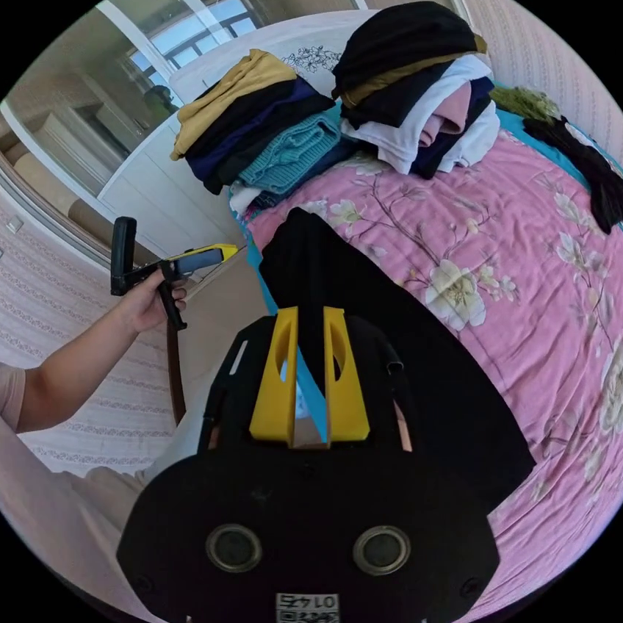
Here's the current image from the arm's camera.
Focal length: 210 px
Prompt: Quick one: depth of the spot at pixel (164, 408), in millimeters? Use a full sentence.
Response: Relative to the camera, the spot at pixel (164, 408) sits at a depth of 897 mm.

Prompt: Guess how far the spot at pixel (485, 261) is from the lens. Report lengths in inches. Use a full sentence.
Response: The spot at pixel (485, 261) appears at a camera distance of 8.7 in.

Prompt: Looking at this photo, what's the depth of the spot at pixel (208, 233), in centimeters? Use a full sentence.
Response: The distance between the lens and the spot at pixel (208, 233) is 110.6 cm.

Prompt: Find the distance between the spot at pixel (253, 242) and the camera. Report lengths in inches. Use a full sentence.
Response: From the viewpoint of this photo, the spot at pixel (253, 242) is 18.4 in away.

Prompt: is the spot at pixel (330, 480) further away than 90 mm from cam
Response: No

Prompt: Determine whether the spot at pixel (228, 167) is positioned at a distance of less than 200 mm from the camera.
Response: No

